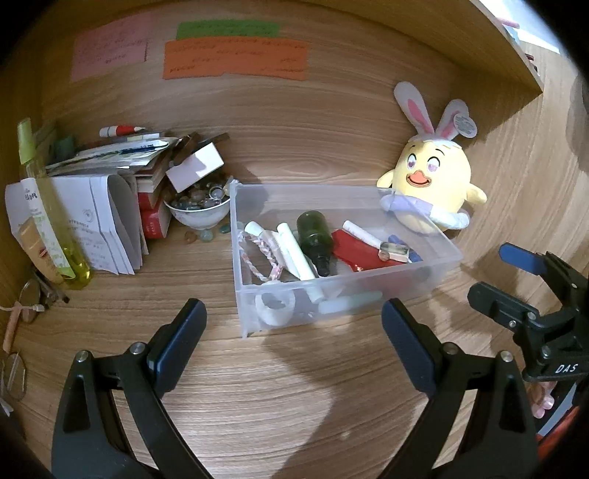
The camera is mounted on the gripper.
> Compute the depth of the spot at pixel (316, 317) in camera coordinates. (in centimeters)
21.5 cm
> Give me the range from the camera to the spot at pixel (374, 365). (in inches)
7.4 in
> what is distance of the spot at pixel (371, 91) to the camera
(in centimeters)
31.0 cm
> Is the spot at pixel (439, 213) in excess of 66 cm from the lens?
no
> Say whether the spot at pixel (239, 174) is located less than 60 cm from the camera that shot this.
yes
